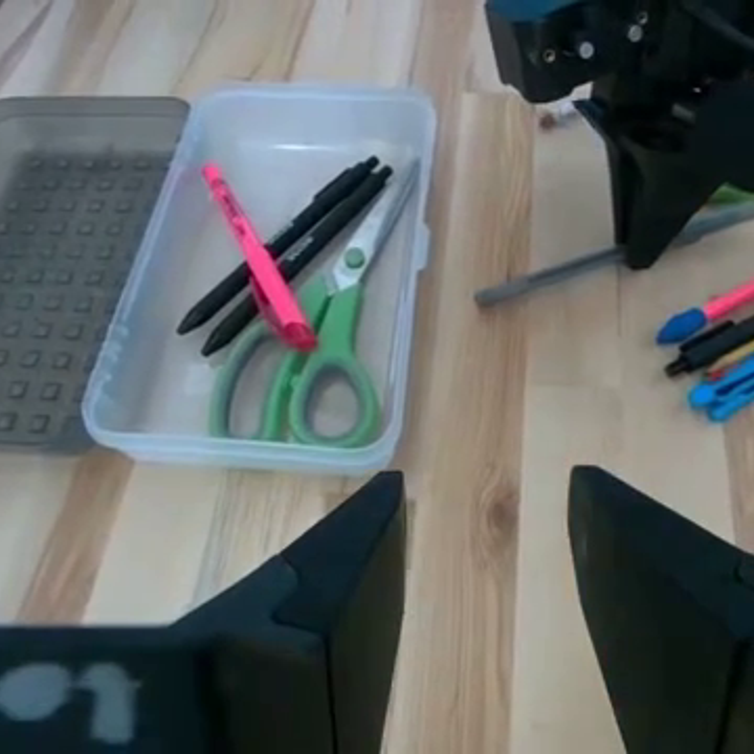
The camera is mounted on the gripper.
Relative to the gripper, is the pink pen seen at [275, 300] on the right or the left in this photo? left
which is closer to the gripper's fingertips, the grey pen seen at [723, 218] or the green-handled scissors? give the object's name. the green-handled scissors
